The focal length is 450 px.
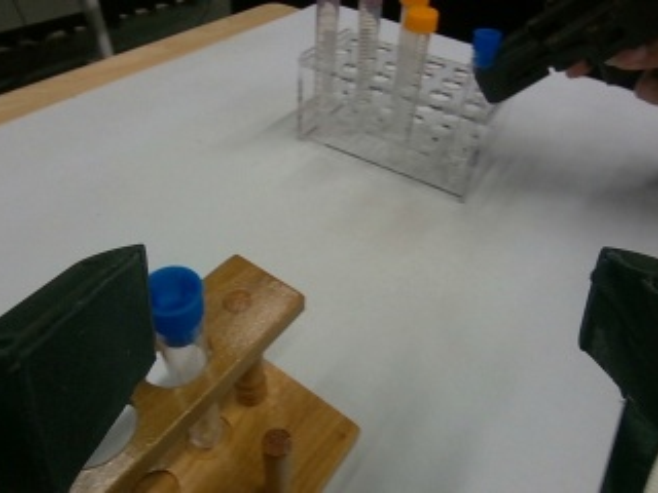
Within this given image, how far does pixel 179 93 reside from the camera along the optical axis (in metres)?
0.444

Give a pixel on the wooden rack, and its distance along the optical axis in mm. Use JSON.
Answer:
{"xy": [247, 339], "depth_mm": 149}

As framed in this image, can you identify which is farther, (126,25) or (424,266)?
(126,25)

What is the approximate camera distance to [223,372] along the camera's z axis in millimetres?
141

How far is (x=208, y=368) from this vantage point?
141 mm

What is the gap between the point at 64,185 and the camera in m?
0.333

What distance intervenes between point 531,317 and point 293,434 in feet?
0.527

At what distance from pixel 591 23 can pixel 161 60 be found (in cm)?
46.1

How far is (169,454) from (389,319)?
136 mm

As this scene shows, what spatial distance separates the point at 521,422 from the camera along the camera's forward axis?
0.223 meters

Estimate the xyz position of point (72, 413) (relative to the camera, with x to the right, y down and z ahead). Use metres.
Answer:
(-0.037, 0.024, 0.064)

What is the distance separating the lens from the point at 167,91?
44.7 centimetres

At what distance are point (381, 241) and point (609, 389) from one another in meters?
0.156

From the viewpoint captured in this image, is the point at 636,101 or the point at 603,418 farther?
the point at 636,101

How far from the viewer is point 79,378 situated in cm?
6.5

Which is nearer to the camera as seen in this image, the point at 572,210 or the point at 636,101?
the point at 572,210

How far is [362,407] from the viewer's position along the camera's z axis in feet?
0.734

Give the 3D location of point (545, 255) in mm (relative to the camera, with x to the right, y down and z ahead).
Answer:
(149, 6, 308)
